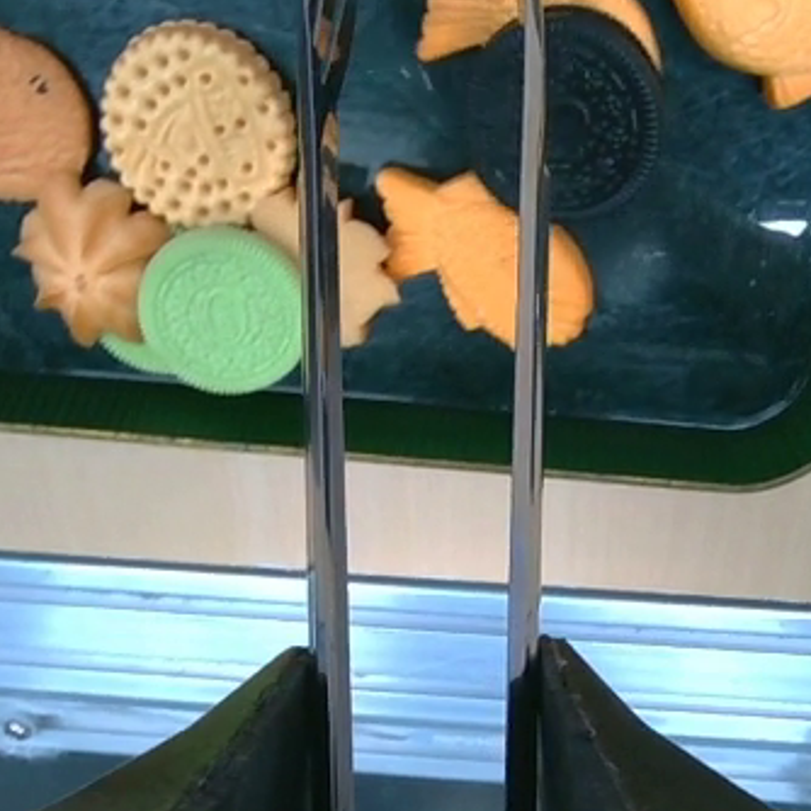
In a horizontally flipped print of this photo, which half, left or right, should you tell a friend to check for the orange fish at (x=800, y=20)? Left
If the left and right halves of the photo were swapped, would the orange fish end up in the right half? No
